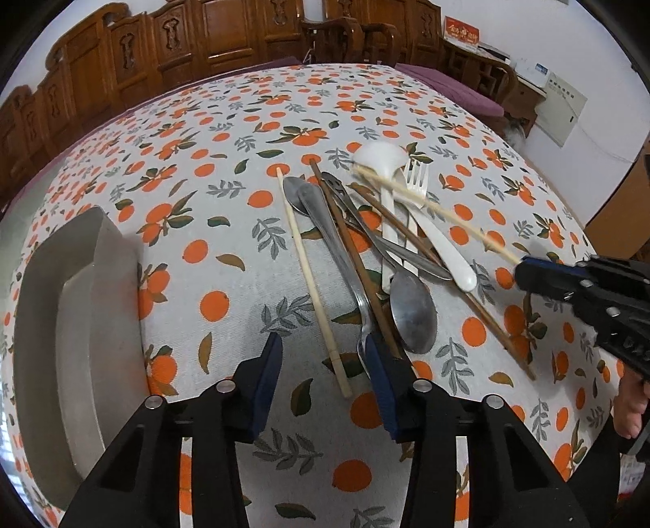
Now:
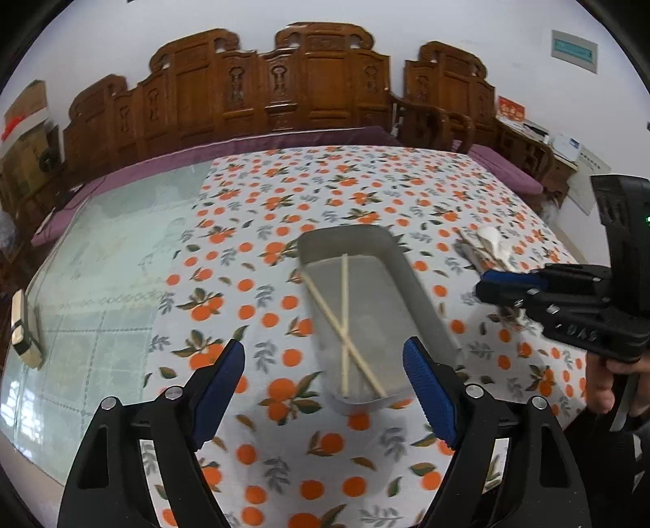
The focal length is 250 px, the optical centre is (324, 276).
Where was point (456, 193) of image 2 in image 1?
[343, 104]
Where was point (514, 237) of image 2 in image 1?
[445, 161]
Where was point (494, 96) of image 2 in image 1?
[440, 16]
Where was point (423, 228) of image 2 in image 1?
[240, 169]
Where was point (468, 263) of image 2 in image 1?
[311, 224]
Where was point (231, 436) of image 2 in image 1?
out of view
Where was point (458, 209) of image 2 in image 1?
[333, 125]
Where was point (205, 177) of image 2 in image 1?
[56, 176]
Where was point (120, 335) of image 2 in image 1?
out of view
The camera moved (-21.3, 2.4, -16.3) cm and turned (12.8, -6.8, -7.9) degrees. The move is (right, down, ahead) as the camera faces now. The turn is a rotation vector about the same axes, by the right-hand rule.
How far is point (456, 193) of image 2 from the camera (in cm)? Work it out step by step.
In image 1: (343, 104)
Lens distortion: too large to triangulate
Depth ≈ 50.0 cm
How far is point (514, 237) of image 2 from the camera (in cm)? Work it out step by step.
In image 1: (445, 161)
Lens distortion: too large to triangulate
Depth ≈ 40.5 cm
